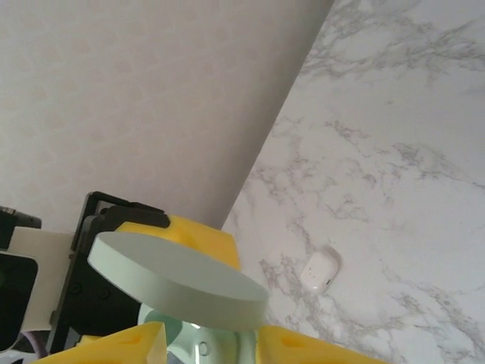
1. Would the gripper fingertips be able to reach the case lid by moving at most 0.5 inches in a straight line?
No
2. To get the earbud to the case lid, which way does it have to go in the frame: down or up?
up
